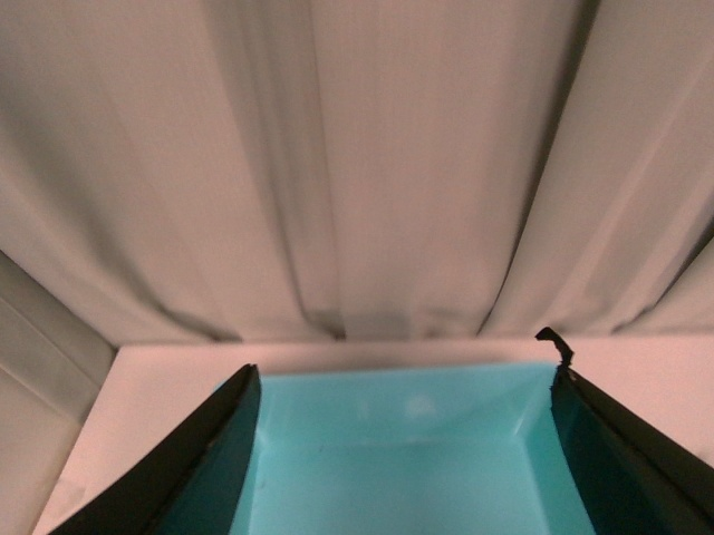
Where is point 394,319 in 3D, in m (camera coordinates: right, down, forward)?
(0.034, 0.041, 0.398)

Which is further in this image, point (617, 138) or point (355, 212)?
point (355, 212)

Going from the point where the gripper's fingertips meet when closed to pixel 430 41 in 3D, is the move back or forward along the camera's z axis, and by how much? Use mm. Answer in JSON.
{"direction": "forward", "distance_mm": 98}

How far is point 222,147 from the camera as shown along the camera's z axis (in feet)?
0.79

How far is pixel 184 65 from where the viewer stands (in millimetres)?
203

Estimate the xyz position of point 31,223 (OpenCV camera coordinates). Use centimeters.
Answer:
(-21.3, -3.3, 28.9)

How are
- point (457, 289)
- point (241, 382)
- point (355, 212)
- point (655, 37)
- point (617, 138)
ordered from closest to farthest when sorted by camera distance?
point (241, 382) → point (655, 37) → point (617, 138) → point (355, 212) → point (457, 289)

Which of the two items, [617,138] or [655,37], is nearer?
[655,37]

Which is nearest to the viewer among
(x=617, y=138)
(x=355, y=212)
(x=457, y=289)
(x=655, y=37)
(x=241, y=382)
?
(x=241, y=382)

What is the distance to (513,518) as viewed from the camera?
0.32 metres

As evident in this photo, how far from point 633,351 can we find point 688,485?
1.321 ft

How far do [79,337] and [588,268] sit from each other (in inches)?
17.52

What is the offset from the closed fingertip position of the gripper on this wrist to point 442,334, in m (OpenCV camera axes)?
(0.073, 0.037, 0.324)

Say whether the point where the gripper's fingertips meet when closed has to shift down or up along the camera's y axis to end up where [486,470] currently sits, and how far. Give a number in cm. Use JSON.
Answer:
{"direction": "down", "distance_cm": 13.2}

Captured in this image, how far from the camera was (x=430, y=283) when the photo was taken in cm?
35.6

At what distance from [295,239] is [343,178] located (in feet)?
0.25

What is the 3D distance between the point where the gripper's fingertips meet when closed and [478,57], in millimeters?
172

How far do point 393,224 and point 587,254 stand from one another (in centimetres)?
15.0

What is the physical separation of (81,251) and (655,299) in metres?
0.47

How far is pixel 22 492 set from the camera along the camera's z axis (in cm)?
34.8

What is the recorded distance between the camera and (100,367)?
1.417 feet

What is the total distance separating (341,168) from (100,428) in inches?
12.57

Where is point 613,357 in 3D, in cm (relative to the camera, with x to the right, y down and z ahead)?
(23.5, 7.7, 40.6)

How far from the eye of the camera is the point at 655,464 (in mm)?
70

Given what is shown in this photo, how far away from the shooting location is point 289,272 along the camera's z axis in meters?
0.34

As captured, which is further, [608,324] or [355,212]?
[608,324]

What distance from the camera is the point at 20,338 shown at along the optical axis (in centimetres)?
34.5
